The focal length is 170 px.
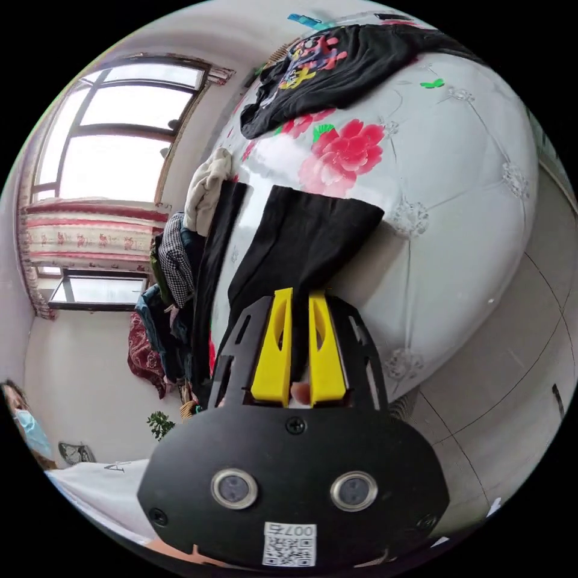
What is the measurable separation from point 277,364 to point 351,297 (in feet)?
0.371

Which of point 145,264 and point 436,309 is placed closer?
point 436,309

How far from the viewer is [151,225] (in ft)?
4.582

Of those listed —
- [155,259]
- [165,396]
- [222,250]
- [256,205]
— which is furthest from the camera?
[165,396]

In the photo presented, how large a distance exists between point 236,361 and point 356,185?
7.81 inches

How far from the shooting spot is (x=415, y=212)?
0.110 metres

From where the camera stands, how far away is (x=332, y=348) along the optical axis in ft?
0.252

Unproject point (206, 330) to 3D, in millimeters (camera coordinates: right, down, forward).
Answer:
(-298, 125, 544)

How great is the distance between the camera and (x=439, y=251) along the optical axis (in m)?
0.096

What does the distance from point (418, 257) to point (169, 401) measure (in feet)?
7.989

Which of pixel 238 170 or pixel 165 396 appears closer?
pixel 238 170

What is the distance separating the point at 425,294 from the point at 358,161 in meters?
0.164

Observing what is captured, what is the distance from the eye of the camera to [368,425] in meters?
0.042

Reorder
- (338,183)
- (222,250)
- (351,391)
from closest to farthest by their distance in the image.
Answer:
(351,391)
(338,183)
(222,250)

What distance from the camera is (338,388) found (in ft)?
0.200

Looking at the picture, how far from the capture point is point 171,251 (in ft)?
1.902

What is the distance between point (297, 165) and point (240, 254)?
22.4 cm

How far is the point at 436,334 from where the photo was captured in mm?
99

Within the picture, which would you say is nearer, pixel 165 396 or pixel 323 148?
pixel 323 148

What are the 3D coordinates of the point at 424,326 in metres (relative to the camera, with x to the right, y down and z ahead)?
(0.103, 0.024, 0.106)

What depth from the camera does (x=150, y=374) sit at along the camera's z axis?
147.9 centimetres

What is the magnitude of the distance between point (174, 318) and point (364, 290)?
1.003 meters

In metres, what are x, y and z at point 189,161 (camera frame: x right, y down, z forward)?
(-1.032, -1.356, 1.206)
